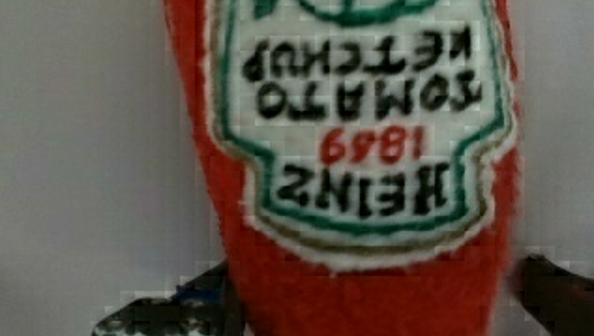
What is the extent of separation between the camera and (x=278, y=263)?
0.416 ft

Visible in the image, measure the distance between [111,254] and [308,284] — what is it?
0.066 meters

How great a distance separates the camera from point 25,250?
0.162 metres

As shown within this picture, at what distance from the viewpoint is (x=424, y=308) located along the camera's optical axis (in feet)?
0.429

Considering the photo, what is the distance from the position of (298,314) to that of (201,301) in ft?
0.074

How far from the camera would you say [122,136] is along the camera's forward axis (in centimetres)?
15.8

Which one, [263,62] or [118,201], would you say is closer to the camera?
[263,62]

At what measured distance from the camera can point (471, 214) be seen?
0.415ft

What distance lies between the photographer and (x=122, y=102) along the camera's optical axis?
156 mm

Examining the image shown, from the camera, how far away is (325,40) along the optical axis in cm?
11.6

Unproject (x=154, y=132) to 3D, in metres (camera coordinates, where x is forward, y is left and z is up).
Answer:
(0.157, 0.039, 0.010)

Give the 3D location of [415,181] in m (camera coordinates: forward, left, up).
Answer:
(0.123, -0.025, -0.003)

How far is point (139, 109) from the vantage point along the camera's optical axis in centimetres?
15.6

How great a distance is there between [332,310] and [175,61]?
77 millimetres

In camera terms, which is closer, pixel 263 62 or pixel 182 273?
pixel 263 62

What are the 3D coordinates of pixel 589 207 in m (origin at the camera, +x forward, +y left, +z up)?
(0.160, -0.079, -0.011)

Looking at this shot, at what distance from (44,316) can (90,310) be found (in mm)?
13

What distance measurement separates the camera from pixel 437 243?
0.127 m

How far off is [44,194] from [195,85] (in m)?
0.069

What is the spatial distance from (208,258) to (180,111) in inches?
1.64

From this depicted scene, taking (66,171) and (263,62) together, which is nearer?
(263,62)
